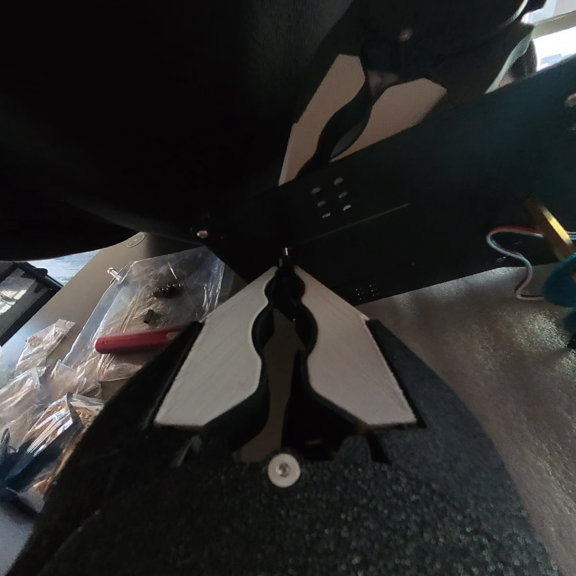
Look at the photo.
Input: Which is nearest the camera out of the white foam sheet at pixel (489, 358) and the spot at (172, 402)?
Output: The spot at (172, 402)
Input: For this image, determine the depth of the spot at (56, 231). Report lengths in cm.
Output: Approx. 24.1 cm
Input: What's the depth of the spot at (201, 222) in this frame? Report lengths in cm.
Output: Approx. 12.9 cm
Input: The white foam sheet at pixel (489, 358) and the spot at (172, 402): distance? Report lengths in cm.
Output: Approx. 17.6 cm
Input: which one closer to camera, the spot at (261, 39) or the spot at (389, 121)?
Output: The spot at (389, 121)
